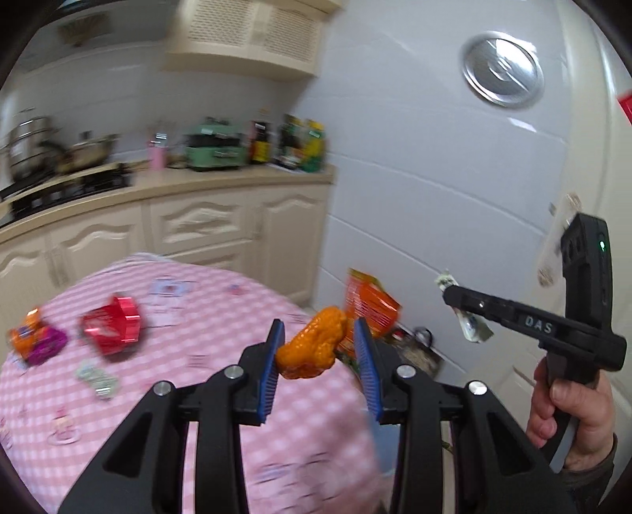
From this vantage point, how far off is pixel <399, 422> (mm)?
around 63 millimetres
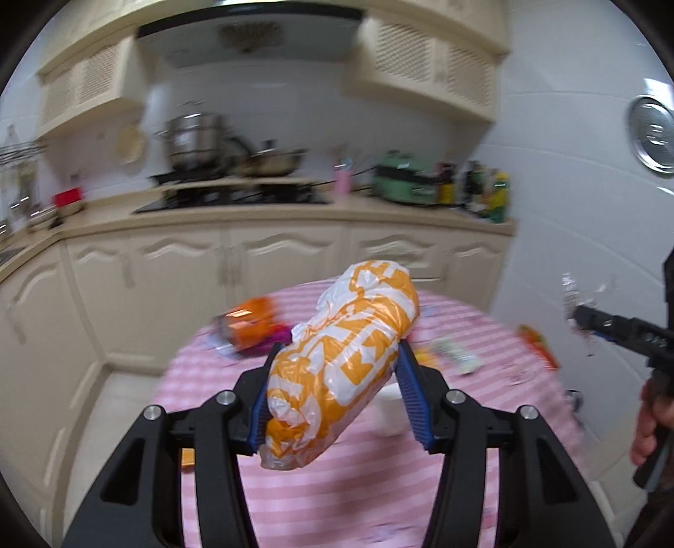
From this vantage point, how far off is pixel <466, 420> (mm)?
around 62 millimetres
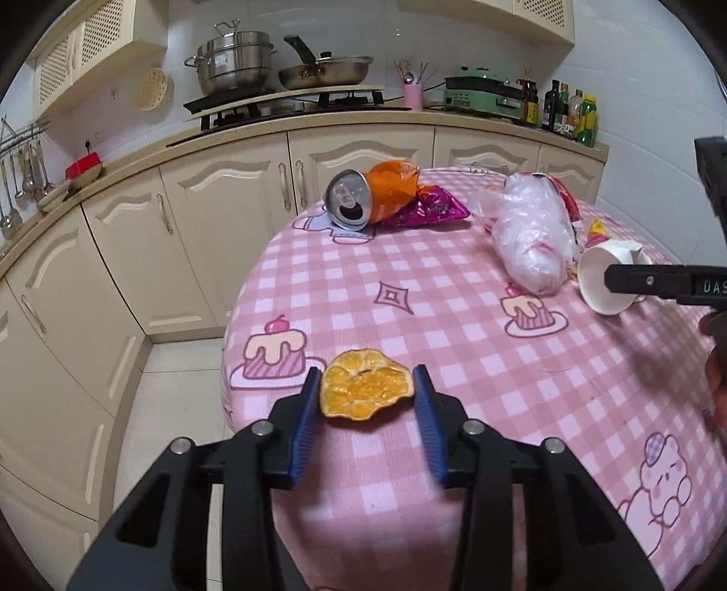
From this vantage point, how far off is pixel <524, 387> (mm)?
around 122 millimetres
